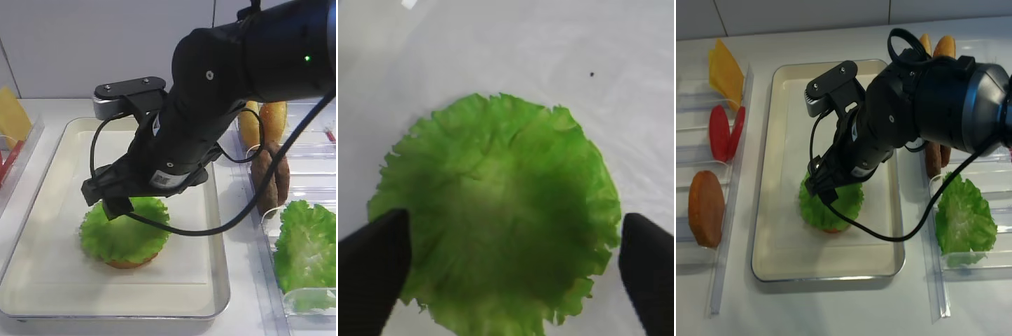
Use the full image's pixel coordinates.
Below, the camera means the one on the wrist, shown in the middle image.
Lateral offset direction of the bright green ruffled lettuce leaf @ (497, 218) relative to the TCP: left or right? Left
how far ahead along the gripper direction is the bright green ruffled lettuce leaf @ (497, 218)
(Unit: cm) Roughly 3.8 cm
